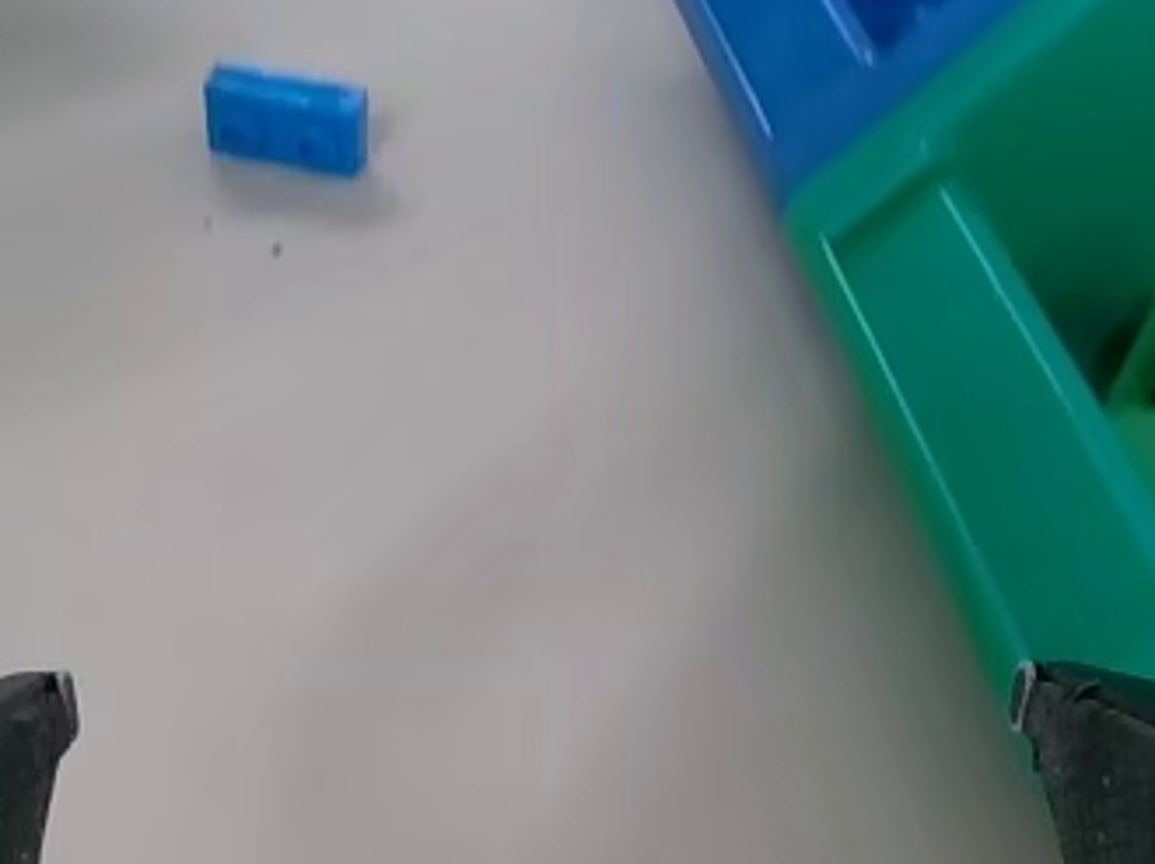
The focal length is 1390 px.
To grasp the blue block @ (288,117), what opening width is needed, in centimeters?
1.8
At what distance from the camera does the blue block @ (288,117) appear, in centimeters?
28.1
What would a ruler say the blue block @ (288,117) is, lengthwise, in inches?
1.4
